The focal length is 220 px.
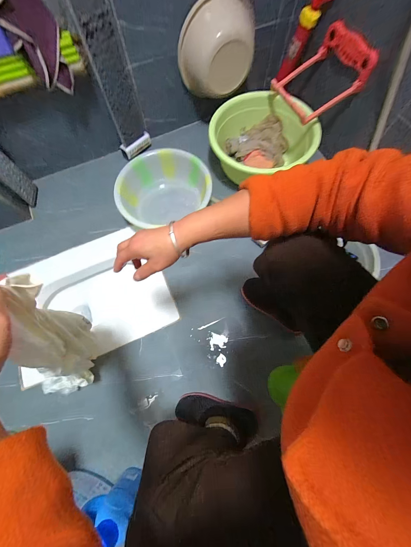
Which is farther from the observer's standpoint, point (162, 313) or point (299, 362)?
point (162, 313)

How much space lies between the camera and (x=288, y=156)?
92.9 cm

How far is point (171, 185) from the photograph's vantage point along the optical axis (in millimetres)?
935

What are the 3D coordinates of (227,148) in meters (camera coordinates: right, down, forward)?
(0.086, -0.503, 0.899)

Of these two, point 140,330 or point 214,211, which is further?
point 140,330

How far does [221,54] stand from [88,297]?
1.071 m

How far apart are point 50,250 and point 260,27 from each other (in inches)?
47.70

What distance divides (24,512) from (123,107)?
42.64 inches

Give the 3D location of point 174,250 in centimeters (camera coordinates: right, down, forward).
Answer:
(-4.7, -3.4, 32.9)

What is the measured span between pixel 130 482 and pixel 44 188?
3.591 ft

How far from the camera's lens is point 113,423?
0.683 metres

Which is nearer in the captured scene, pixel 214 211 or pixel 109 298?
pixel 214 211

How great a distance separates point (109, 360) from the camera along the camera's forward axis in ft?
2.336

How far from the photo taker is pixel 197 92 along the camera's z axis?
913 millimetres

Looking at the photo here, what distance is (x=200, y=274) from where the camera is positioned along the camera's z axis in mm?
831

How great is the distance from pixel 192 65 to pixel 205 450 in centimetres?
111.4

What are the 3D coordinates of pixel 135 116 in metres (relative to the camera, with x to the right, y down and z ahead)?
(-0.289, -0.648, 0.911)

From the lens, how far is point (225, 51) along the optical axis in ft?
2.541

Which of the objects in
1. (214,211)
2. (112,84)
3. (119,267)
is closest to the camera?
(214,211)

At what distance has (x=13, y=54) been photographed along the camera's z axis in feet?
1.932

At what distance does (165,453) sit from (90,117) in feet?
3.432

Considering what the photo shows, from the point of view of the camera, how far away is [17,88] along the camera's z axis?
0.655 m

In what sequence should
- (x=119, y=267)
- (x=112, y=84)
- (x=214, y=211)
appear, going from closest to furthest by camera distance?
(x=214, y=211), (x=119, y=267), (x=112, y=84)
